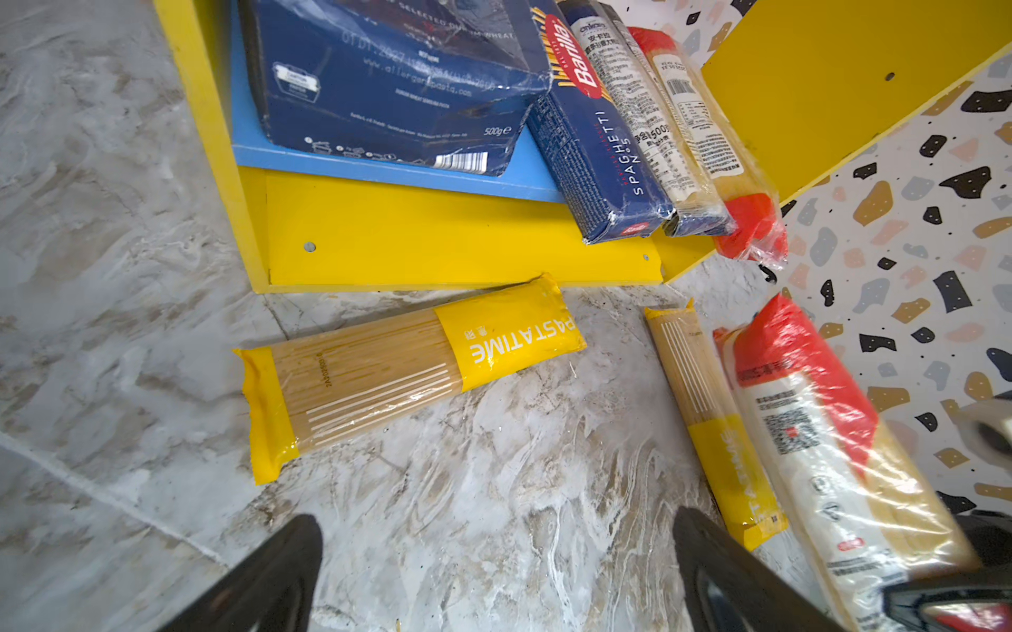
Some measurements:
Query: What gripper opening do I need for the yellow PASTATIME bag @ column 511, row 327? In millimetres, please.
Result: 76
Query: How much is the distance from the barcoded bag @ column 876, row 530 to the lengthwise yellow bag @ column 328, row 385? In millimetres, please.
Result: 371
